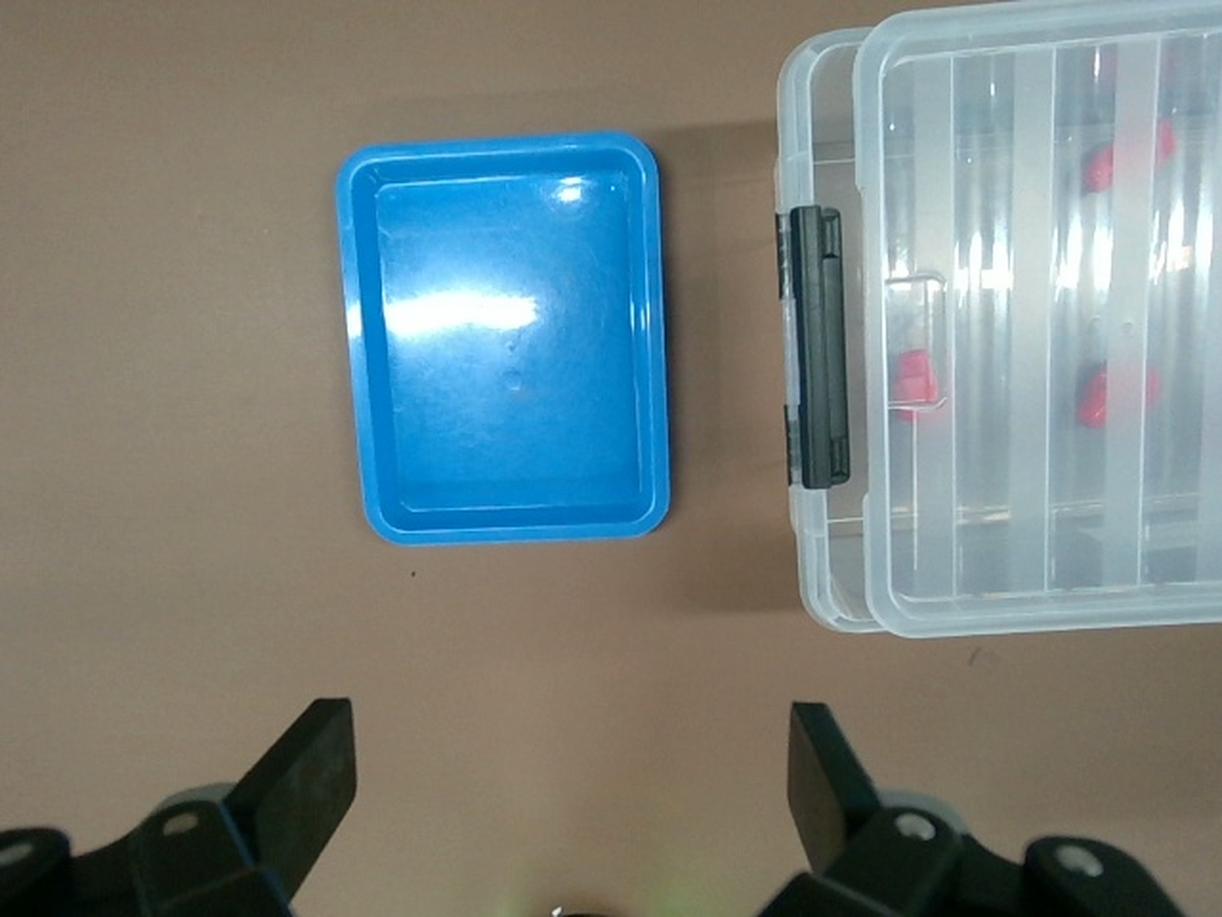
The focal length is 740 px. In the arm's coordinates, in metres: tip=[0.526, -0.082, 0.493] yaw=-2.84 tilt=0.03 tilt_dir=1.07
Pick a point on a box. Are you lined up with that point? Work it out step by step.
Box: pixel (823, 553)
Going straight down, the gripper lands at: (617, 476)
Error right in the picture ≈ 0.138 m
Error up in the picture ≈ -0.031 m
Picture right, in the arm's axes = (cos(yaw), sin(yaw)) = (cos(-2.84), sin(-2.84)) = (-0.955, -0.297)
Picture up, in the arm's axes = (-sin(yaw), cos(yaw)) = (0.297, -0.955)
Move = error right · picture right + error up · picture up = 0.138 · (-0.955, -0.297) + (-0.031) · (0.297, -0.955) = (-0.141, -0.011) m
New position = tip + move = (0.526, -0.082) + (-0.141, -0.011) = (0.385, -0.093) m
Length of the move = √((-0.141)² + (-0.011)²) = 0.141 m
Lined up (within 0.02 m)? 0.141 ≥ 0.02, so no
